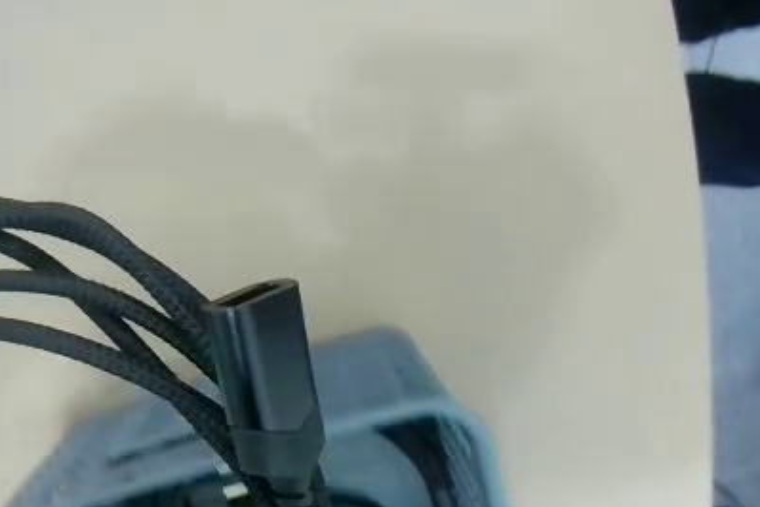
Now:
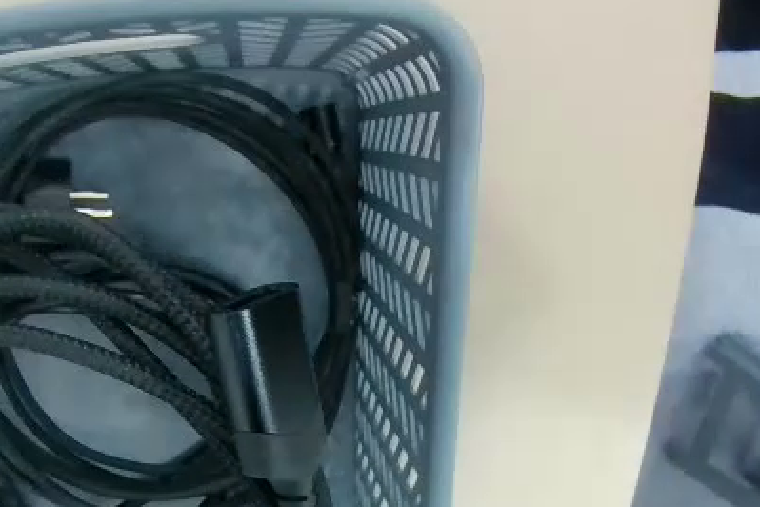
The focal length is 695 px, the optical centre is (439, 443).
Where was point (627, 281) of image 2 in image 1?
[667, 399]
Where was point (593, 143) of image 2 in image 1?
[613, 305]
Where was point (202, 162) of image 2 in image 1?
hidden
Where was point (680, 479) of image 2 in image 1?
out of view
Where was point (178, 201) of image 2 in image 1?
hidden
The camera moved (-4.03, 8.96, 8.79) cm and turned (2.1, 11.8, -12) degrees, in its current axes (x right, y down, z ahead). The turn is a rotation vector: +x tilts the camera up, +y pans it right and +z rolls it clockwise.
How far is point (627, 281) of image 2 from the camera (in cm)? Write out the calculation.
Same point in image 1: (667, 399)
Lens distortion: too large to triangulate
Depth: about 33.0 cm
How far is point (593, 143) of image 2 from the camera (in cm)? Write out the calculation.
Same point in image 1: (613, 305)
Lens distortion: too large to triangulate
Depth: about 29.4 cm
